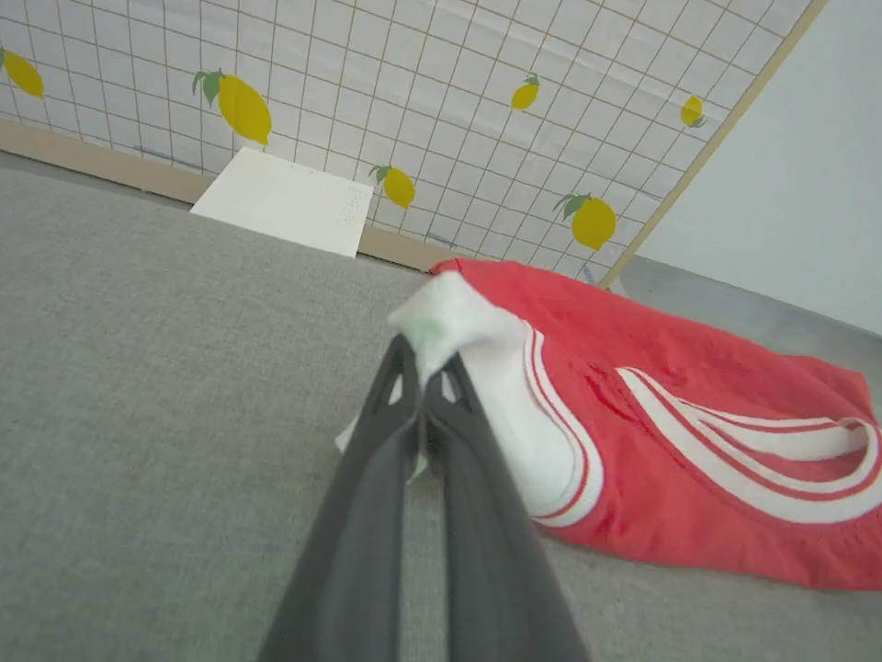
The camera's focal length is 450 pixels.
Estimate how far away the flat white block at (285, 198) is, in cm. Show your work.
Actual span ≈ 22.1 cm
Edge pixels: (216, 179), (365, 222)
Apparent span = √((365 - 216)² + (222 - 179)²) = 155 px
Distance = focal length × actual span / apparent span = 450 × 22.1 / 155 = 64.2 cm
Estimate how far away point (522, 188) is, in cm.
72.5
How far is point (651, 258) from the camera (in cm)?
100.1
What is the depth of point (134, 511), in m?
0.133
